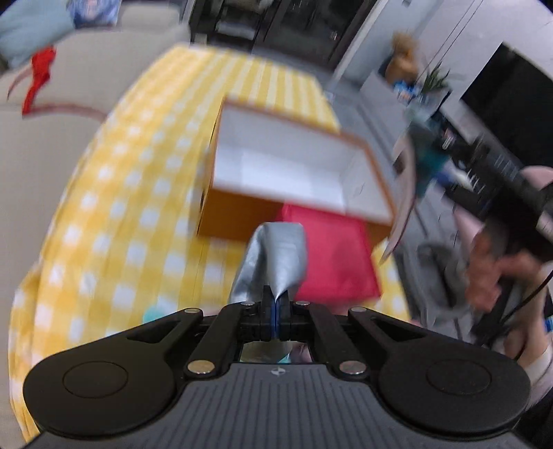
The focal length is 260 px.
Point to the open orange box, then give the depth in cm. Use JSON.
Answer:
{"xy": [242, 214], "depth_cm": 30.5}

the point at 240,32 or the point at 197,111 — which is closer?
the point at 197,111

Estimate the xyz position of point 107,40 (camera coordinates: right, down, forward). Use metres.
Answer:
(-0.626, -0.701, 0.598)

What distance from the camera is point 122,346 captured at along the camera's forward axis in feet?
0.20

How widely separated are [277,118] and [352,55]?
8.446ft

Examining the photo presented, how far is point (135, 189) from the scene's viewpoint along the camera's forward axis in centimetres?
35.5

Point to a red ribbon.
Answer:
(38, 79)

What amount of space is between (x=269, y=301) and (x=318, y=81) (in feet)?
8.08

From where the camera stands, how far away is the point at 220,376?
54 millimetres

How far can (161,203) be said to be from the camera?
36.0 cm

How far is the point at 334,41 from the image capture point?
221.3 cm

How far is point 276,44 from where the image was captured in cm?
220.0

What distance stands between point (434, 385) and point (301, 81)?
3.276ft

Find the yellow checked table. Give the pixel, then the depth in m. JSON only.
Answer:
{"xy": [114, 214], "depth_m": 0.320}

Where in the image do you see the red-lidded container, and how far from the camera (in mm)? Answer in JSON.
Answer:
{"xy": [332, 256], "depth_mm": 280}

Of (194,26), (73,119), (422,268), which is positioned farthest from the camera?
(194,26)

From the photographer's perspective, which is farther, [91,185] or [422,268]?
[422,268]

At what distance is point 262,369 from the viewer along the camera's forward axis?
0.06 metres

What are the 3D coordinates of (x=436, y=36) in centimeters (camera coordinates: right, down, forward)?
(151.9, -185.3, 157.7)

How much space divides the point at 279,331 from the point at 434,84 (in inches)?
93.57

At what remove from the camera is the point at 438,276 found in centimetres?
117.3
